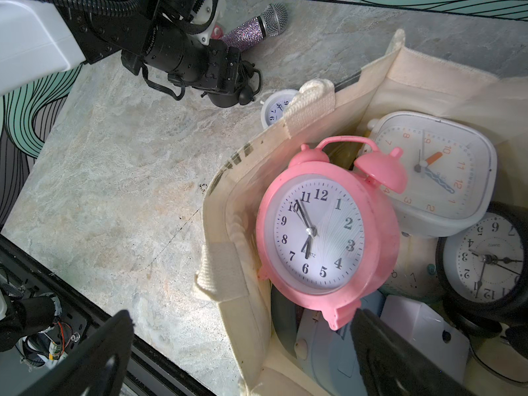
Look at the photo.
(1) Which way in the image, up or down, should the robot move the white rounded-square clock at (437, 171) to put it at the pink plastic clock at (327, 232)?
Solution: Down.
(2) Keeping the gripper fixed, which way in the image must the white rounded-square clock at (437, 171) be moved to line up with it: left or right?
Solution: Left.
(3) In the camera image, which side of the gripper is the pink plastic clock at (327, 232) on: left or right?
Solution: Right.
